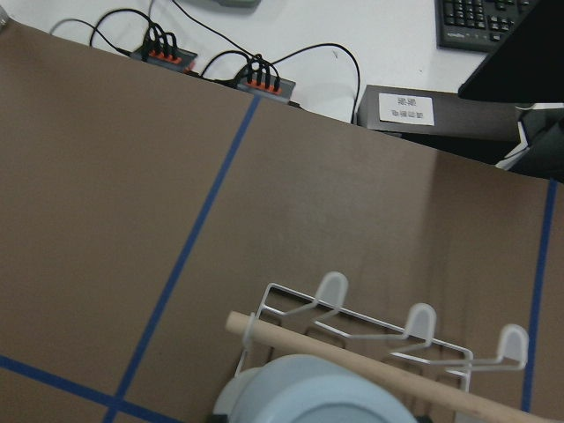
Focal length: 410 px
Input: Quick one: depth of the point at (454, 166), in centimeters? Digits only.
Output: 52.6
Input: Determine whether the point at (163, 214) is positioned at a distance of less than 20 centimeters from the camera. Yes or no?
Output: no
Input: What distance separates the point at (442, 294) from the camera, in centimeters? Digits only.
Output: 46.3
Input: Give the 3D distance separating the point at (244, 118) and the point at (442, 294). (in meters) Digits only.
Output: 0.321
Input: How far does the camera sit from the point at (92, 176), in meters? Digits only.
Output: 0.476
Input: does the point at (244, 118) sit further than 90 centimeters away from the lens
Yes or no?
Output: no
